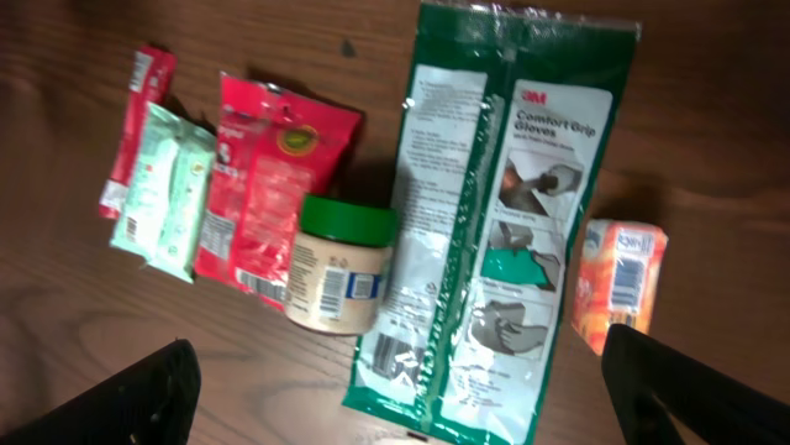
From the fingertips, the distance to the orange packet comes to 7 inches.
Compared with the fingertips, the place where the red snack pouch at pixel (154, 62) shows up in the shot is higher.
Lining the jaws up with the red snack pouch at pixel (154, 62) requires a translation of 8 inches left and 2 inches up.
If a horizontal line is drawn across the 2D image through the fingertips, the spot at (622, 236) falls above it.
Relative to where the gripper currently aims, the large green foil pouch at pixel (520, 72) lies 3 inches right and 2 inches up.
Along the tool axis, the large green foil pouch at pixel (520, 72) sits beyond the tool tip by 8 inches.
